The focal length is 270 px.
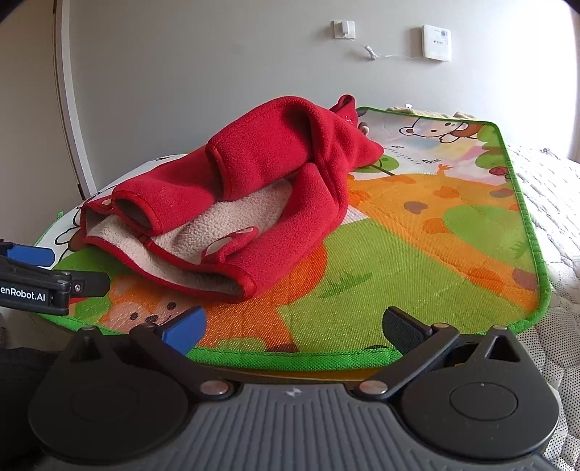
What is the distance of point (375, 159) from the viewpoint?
16.98 inches

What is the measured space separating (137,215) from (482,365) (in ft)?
0.925

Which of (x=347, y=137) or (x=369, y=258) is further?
(x=347, y=137)

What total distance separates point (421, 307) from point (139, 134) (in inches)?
57.73

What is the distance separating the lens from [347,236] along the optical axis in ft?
0.899

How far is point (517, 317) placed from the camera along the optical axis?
0.475ft

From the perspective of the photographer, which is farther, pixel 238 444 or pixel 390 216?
pixel 390 216

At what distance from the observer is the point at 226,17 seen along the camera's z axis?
83.0 cm

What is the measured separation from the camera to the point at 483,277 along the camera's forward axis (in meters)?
0.188

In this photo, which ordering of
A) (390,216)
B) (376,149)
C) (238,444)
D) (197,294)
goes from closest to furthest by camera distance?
1. (238,444)
2. (197,294)
3. (390,216)
4. (376,149)

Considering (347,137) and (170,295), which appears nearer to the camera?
(170,295)

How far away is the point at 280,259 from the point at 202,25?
124.7cm

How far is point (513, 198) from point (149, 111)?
4.709 ft

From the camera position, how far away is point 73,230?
33.1 cm

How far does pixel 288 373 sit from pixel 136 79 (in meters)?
1.462

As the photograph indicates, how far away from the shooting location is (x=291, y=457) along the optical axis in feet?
0.119

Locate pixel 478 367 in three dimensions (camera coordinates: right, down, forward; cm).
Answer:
(5.0, 3.3, 5.5)

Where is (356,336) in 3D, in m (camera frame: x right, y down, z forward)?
(0.041, 0.062, 0.172)

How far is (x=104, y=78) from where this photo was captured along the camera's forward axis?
96.8 centimetres

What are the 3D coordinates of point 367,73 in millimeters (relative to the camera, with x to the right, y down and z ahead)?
(304, -715, 932)

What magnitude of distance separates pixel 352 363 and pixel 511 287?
14.8cm

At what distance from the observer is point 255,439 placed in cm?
4.0

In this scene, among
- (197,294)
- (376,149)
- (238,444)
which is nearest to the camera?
(238,444)
